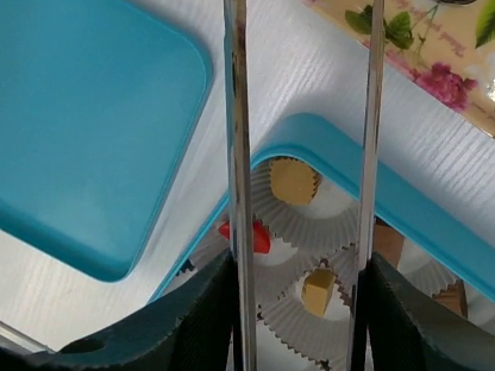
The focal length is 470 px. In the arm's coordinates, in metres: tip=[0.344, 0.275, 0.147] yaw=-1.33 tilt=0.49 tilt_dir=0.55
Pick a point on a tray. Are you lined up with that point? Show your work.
Tray: pixel (67, 95)
Where the gripper would land: (327, 178)
Error right in the picture ≈ -0.167 m
Error up in the picture ≈ 0.021 m
Picture right, in the arm's axes = (cos(yaw), sin(yaw)) = (cos(-1.33), sin(-1.33)) = (0.238, -0.971)
Picture up, in the arm's axes = (-sin(yaw), cos(yaw)) = (0.971, 0.238)
Move = error right × picture right + error up × picture up = -0.167 × (0.238, -0.971) + 0.021 × (0.971, 0.238) = (-0.019, 0.167) m
Target = tip + move = (0.344, 0.275) + (-0.019, 0.167) = (0.325, 0.442) m
Distance to move = √((-0.019)² + 0.167²) = 0.168 m
Lined up (within 0.02 m)? 0.168 ≥ 0.02, so no
